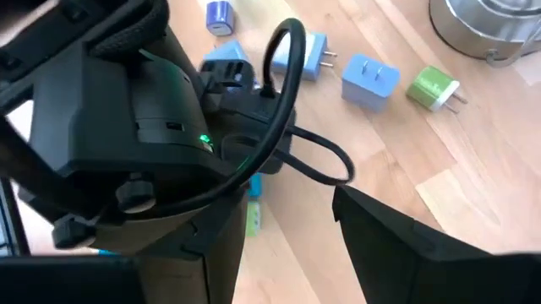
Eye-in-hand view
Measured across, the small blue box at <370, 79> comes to 0.047 meters.
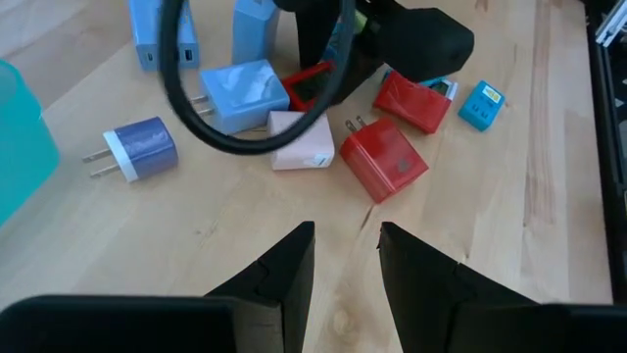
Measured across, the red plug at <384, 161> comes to 0.049 meters.
